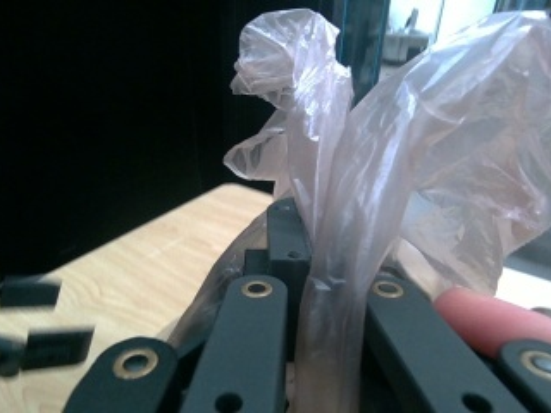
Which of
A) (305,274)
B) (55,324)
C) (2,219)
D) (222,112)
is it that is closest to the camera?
(305,274)

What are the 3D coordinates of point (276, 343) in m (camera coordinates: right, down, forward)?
(0.000, 0.021, 0.057)

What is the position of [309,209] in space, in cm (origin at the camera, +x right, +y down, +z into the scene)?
(0.8, 0.1, 9.2)

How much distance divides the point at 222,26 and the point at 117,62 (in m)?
0.394

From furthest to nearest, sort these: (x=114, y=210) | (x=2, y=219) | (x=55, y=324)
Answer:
(x=114, y=210) → (x=2, y=219) → (x=55, y=324)

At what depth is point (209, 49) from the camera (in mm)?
1320

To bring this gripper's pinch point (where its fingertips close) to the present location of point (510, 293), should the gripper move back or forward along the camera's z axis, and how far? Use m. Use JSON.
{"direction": "forward", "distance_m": 0.355}

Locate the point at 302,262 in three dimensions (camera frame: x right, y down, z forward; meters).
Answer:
(0.006, 0.012, 0.080)

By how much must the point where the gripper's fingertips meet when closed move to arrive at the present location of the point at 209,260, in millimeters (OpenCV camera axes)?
(-97, 68, 397)

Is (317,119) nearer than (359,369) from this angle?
No

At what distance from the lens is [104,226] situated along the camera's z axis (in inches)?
47.18

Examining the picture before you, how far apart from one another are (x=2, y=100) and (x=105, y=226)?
0.480 meters

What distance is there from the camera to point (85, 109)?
1.039 m

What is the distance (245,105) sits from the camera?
4.709 feet

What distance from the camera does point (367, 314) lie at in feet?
0.227

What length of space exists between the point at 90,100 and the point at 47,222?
14.28 inches

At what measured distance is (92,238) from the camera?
1.170 m

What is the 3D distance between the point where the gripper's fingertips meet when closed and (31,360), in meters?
0.192

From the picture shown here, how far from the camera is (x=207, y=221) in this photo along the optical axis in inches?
23.72

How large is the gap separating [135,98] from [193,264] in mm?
871

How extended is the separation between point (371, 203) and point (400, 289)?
0.018 m

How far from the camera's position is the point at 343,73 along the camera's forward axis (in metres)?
0.102

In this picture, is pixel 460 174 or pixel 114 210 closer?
pixel 460 174

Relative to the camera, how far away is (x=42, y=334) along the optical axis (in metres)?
0.214

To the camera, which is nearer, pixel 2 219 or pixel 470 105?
pixel 470 105

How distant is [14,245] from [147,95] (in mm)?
595

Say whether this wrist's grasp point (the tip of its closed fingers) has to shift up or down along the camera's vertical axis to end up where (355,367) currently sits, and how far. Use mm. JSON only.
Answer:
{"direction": "down", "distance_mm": 24}
